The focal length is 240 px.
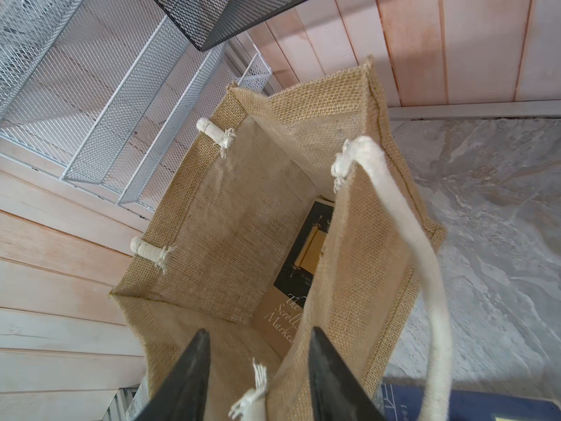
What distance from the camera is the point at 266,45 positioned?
0.458 meters

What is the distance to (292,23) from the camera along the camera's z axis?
1.290 ft

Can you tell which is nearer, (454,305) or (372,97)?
(372,97)

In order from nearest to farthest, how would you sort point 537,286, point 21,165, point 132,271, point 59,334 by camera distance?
point 132,271, point 537,286, point 21,165, point 59,334

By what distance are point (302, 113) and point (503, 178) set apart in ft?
0.847

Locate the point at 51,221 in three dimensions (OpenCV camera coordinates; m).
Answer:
(-0.377, 0.017, 0.355)

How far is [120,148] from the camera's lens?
372 mm

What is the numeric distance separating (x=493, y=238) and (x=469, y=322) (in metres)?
0.088

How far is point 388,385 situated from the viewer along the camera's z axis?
0.266 metres

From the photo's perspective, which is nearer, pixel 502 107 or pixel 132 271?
pixel 132 271

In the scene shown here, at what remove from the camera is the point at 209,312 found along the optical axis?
28.3cm

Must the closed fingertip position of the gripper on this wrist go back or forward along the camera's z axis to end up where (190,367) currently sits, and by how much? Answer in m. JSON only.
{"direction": "back", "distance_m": 0.025}

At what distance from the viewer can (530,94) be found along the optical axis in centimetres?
31.8

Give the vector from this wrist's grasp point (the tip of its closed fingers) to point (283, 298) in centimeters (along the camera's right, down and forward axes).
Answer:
(0.9, 6.2, 22.9)

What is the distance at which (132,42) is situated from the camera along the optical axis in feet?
1.179

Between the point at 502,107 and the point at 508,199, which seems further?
the point at 502,107

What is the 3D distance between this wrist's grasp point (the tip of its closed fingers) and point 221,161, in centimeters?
19.0

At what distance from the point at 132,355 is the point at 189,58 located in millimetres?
590

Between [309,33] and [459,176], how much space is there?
1.007 ft

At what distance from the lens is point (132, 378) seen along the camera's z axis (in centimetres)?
52.0

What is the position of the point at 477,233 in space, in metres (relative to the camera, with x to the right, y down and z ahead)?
(0.216, 0.024, 0.281)

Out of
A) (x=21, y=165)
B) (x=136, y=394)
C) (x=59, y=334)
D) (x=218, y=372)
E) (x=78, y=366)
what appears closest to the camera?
(x=218, y=372)

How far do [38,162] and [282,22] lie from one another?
1.453 feet

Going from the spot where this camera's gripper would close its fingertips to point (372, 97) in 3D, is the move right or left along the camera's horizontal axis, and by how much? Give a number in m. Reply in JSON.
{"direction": "right", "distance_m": 0.059}

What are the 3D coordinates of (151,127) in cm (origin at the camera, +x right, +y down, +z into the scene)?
(-23.4, -14.0, 40.6)

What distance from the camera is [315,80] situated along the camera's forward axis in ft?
0.534

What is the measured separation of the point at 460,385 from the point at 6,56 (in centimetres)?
59.8
